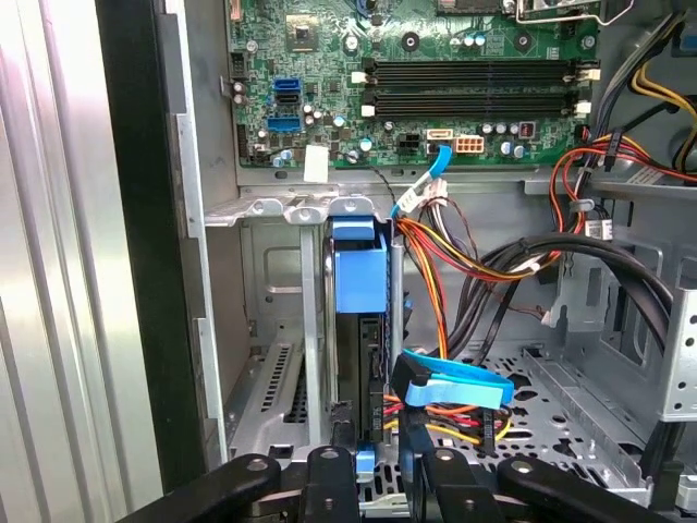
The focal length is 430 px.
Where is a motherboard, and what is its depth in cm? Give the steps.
Position in the image: (381, 82)
Endpoints: (231, 83), (590, 83)
Size in the image = 590 - 231 = 359 px
Actual size ≈ 24.3 cm
Depth = focal length × actual size / size in the image = 430 × 24.3 / 359 = 29.1 cm
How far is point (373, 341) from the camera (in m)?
0.19
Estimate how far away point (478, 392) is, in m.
0.18
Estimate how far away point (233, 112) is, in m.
0.30
